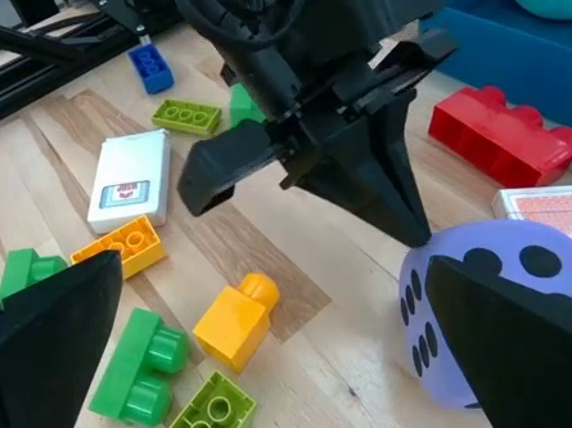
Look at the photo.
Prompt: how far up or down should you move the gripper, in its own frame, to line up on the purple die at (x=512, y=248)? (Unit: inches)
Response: 1.6 down

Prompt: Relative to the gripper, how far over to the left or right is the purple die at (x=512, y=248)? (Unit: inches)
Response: 4.9 right

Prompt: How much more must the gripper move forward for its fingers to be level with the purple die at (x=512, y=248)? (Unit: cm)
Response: 8.8

